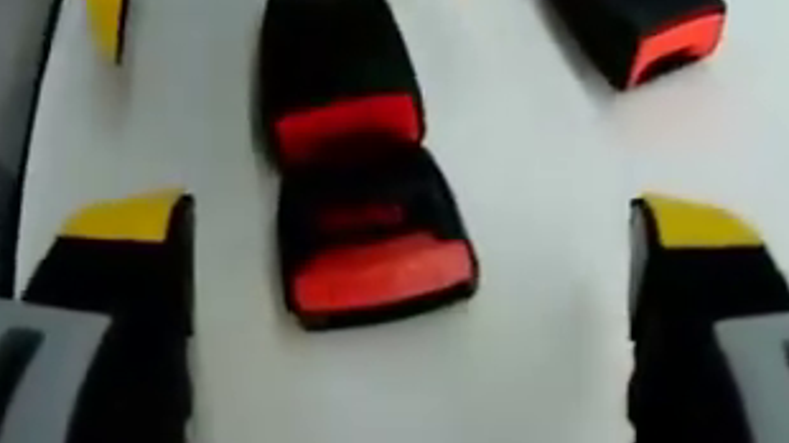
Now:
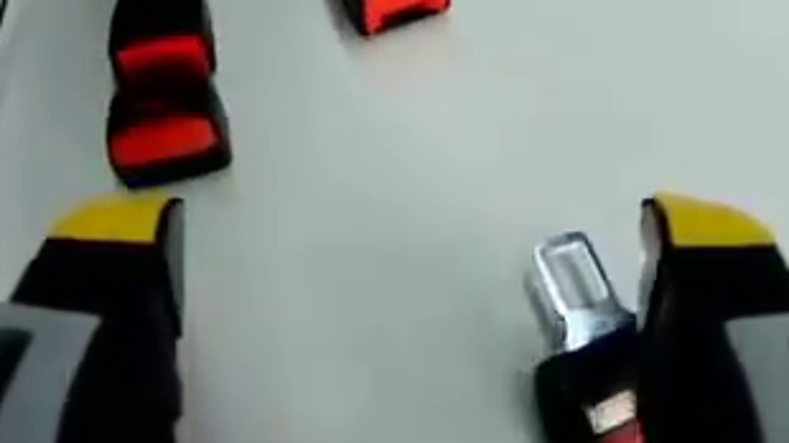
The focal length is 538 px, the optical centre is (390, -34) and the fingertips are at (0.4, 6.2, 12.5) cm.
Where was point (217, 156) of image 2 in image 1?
[461, 290]
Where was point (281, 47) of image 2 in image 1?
[506, 103]
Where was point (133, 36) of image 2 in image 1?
[302, 91]
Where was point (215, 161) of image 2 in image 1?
[456, 295]
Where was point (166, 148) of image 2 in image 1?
[392, 288]
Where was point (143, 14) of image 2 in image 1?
[306, 57]
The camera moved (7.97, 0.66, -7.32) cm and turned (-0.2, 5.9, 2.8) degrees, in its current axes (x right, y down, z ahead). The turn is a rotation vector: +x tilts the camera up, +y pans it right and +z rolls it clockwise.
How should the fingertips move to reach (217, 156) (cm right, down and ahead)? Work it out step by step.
Match in image 1: (461, 290)
Lens distortion: too large to triangulate
Estimated depth ≈ 19.7 cm
Right of the camera ≈ -6.9 cm
Down from the camera ≈ 7.6 cm
From the fingertips = (right, down, depth) − fingertips = (-6.9, 7.6, 19.7) − (0.4, 6.2, 12.5) = (-7.3, 1.4, 7.2) cm
Is that point where the fingertips would close? no
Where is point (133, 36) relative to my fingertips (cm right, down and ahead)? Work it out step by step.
Match in image 1: (302, 91)
Lens distortion: too large to triangulate
Estimated depth ≈ 22.7 cm
Right of the camera ≈ -11.9 cm
Down from the camera ≈ 3.3 cm
From the fingertips = (right, down, depth) − fingertips = (-11.9, 3.3, 22.7) − (0.4, 6.2, 12.5) = (-12.3, -2.9, 10.2) cm
Is that point where the fingertips would close? no
